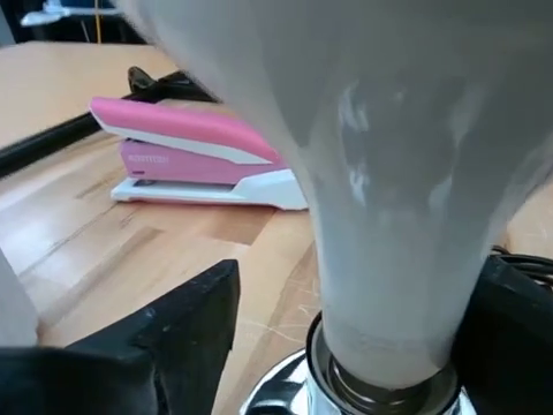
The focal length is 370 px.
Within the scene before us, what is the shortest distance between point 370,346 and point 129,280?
0.635ft

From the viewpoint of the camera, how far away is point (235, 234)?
26.8 cm

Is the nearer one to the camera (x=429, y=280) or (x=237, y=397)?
(x=429, y=280)

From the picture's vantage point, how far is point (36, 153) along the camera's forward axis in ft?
1.299

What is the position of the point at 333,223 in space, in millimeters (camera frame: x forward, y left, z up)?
(63, -10, -3)

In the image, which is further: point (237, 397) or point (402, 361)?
point (237, 397)

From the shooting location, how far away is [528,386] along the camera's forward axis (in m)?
0.063

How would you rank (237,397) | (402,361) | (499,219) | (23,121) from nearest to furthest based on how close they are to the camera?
(499,219), (402,361), (237,397), (23,121)

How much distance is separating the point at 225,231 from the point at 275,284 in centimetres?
6.7

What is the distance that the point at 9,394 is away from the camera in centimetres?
3.6

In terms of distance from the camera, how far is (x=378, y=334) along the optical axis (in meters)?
0.073

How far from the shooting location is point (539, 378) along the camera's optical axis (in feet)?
0.196

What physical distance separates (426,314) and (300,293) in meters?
0.152

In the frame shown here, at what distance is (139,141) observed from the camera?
0.285 metres

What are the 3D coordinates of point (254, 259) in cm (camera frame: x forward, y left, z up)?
(24.4, 1.4, -3.4)

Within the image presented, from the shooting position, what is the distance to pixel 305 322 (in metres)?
0.200

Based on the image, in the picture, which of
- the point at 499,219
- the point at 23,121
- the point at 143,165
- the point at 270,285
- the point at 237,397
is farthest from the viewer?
the point at 23,121

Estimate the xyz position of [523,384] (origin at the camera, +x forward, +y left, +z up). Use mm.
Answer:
(64, -44, -31)

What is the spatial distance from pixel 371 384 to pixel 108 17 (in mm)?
2378

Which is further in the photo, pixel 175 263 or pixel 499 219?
pixel 175 263

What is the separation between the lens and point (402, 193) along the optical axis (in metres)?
0.052

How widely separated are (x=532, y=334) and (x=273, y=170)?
0.223m

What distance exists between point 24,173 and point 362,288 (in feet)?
1.326
